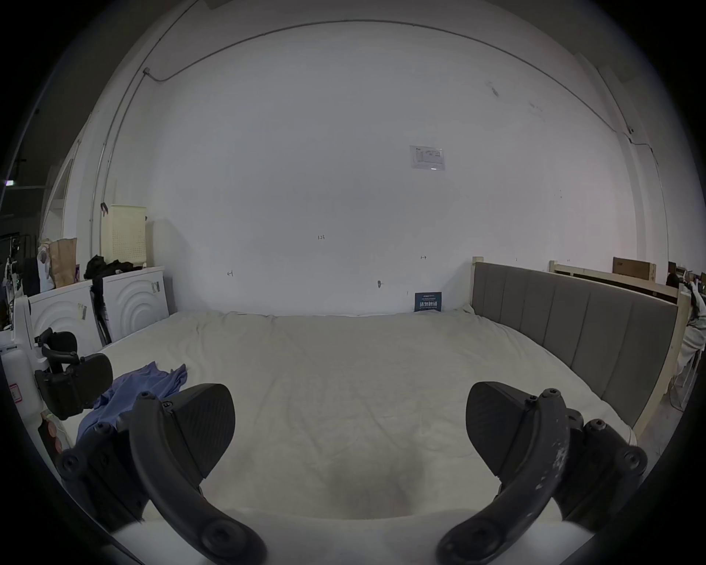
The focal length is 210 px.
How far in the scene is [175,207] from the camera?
3.847ft

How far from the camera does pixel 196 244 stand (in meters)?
1.215

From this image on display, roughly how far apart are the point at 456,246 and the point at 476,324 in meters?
0.518

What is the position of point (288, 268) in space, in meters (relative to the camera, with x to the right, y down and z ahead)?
(-0.390, -0.088, 1.224)

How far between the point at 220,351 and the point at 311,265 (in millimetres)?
705

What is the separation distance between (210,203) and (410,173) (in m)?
1.351

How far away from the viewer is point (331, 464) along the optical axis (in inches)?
11.56

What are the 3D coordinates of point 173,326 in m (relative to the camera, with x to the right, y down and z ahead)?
(-1.007, 0.240, 0.871)

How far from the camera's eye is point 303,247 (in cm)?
120.4

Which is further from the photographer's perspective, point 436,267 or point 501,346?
point 436,267

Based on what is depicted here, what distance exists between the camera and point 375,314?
1252mm

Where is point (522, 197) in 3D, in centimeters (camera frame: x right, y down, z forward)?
(122.8, -62.0, 110.3)

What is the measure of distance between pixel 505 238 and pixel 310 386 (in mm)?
1442

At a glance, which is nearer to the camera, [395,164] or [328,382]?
[328,382]

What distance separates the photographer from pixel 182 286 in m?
1.263

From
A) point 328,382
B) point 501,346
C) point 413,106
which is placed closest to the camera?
point 328,382

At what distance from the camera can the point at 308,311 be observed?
4.122ft

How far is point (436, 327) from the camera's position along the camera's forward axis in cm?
91.9

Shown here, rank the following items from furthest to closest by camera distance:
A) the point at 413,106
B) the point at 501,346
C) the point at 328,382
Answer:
the point at 413,106, the point at 501,346, the point at 328,382

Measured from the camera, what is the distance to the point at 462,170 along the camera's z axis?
110.2cm

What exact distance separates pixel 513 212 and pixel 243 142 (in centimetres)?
193.6

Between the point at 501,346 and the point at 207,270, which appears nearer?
the point at 501,346

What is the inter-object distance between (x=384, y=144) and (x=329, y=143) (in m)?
0.339
